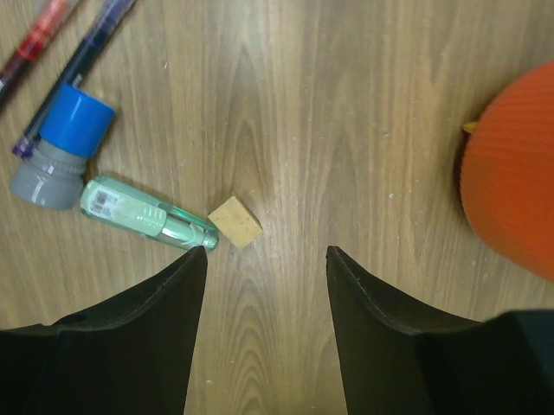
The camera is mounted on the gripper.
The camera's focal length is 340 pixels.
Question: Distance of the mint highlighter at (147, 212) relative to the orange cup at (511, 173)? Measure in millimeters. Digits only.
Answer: 218

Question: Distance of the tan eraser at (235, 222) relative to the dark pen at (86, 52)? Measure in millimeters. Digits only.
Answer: 127

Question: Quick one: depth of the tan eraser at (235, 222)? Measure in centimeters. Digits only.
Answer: 22.1

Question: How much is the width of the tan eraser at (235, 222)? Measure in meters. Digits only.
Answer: 0.031

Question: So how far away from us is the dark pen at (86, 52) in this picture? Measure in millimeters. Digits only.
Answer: 183

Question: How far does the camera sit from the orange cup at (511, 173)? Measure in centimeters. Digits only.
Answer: 19.7

